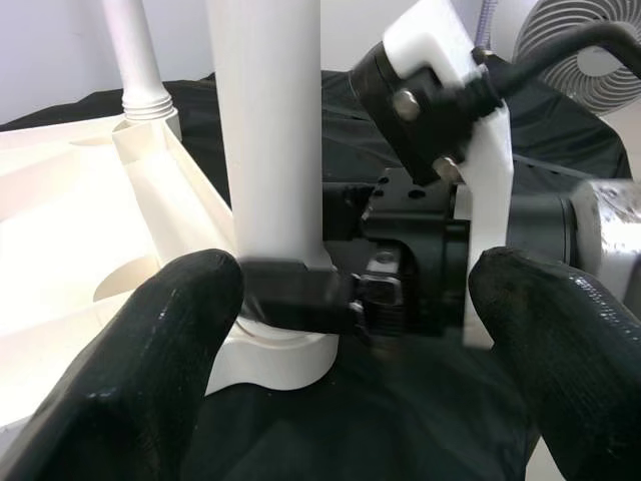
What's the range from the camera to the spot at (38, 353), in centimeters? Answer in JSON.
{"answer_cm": 17.0}
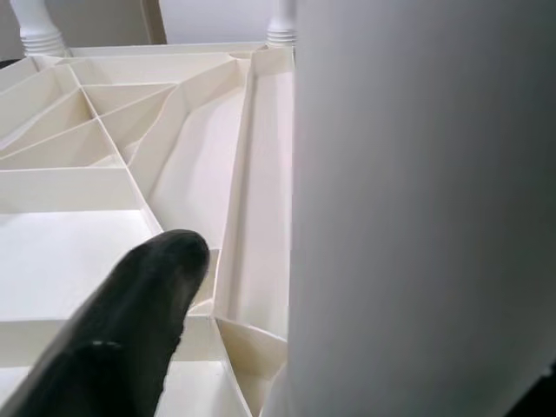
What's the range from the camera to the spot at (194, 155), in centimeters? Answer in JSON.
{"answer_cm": 24.8}
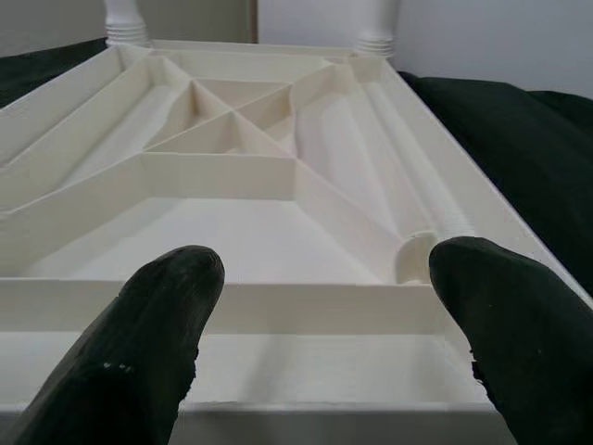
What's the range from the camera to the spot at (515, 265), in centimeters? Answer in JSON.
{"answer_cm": 7.4}
